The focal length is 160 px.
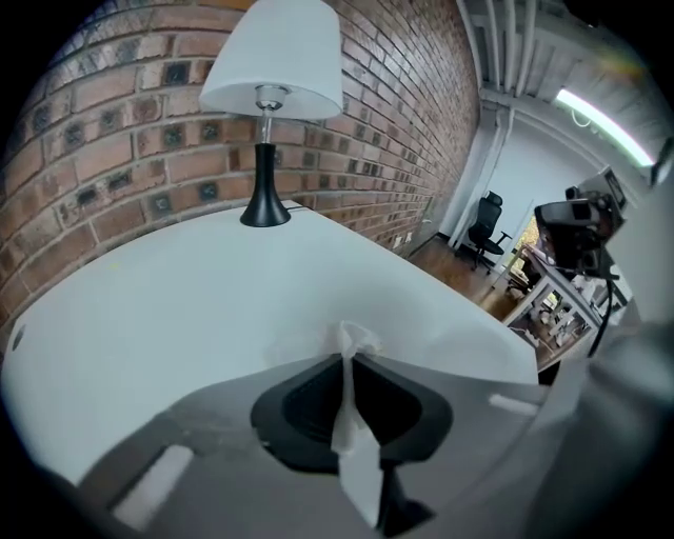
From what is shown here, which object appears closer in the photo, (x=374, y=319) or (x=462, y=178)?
(x=374, y=319)

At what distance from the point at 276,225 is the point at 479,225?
2.842m

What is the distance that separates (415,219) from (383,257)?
126.1 centimetres

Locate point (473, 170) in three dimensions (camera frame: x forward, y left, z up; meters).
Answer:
(1.912, -2.175, 1.749)

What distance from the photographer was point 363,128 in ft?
1.391

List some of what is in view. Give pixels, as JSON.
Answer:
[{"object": "white tissue", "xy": [356, 463]}, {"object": "lamp", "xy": [271, 95]}, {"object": "brick wall", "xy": [95, 138]}]

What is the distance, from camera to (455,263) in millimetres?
1986

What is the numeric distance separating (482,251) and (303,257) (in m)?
2.904

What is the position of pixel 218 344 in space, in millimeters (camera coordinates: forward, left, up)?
(99, 96, -54)

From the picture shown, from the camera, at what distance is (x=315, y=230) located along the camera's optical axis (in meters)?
0.280

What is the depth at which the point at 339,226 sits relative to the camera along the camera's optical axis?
0.308 m

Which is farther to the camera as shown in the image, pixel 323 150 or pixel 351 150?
pixel 351 150

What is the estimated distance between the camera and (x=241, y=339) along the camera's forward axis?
0.353 ft

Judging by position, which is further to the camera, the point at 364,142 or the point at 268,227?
the point at 364,142

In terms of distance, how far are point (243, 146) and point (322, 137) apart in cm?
21.9

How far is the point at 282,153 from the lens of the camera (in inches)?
12.49

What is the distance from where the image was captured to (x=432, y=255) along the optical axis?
2024 mm

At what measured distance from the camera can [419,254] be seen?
1.964 meters
